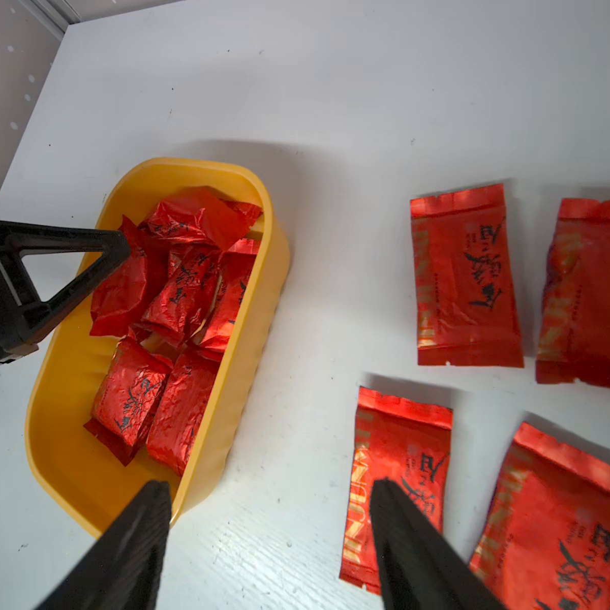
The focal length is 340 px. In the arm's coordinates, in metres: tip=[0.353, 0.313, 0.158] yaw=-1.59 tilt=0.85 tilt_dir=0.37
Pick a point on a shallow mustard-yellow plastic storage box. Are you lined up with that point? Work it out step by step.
Shallow mustard-yellow plastic storage box: at (84, 477)
Where the gripper would land if lowered straight down: (354, 454)
Offset right in the picture ≈ -0.190 m
Offset up in the picture ≈ -0.020 m
Picture right, in the arm's axes = (cos(yaw), sin(yaw)) = (cos(-1.59), sin(-1.59)) = (-0.019, -1.000)
Picture up, in the arm's axes = (-sin(yaw), cos(yaw)) = (1.000, -0.019)
Move = offset right × picture right + offset up × picture up = -0.190 × (-0.019, -1.000) + (-0.020) × (1.000, -0.019) = (-0.016, 0.190) m
Goal = tip + move = (0.353, 0.313) + (-0.016, 0.190) = (0.337, 0.503) m
Length of the move = √((-0.016)² + 0.190²) = 0.191 m
Lined up (within 0.02 m)? 0.191 ≥ 0.02, so no
